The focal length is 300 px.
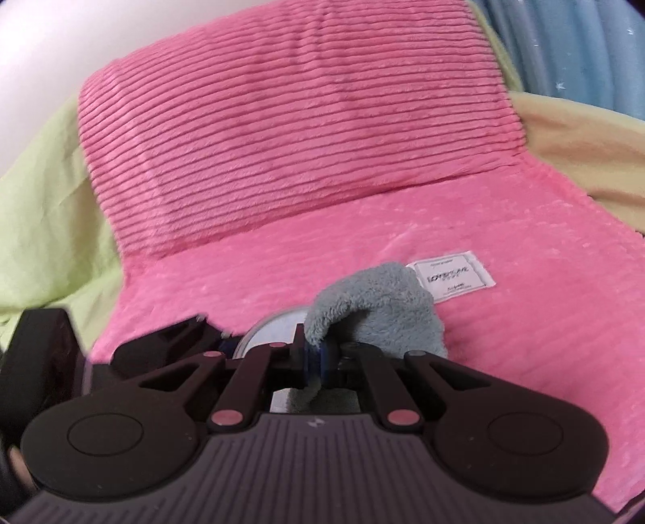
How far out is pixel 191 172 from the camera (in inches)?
19.93

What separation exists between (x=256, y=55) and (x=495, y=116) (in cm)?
45.7

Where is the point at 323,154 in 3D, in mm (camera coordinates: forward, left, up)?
(493, -11, 173)

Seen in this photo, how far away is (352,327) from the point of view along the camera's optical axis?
4.37 inches

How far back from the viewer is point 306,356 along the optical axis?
10.1 centimetres

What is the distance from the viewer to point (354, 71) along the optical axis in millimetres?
447

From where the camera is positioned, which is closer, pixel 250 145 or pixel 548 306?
pixel 548 306

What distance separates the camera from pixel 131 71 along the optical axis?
44.8cm

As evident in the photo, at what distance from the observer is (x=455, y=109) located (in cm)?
45.7

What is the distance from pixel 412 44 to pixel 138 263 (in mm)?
696

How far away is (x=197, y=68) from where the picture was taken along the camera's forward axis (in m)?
0.446

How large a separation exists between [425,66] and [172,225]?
1.847 feet

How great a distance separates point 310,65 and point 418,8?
0.258m

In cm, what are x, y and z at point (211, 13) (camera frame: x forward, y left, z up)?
(51.4, 25.3, 58.8)

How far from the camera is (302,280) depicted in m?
0.363

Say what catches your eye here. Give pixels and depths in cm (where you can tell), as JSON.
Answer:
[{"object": "grey fluffy cloth", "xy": [379, 315], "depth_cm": 11.0}, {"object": "lid", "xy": [278, 323]}, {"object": "pink cushion", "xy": [290, 133], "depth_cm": 48.5}, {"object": "white fabric label", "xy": [452, 276], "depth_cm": 28.2}]

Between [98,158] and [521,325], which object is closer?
[521,325]

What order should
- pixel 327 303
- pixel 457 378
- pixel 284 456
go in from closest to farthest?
1. pixel 284 456
2. pixel 457 378
3. pixel 327 303
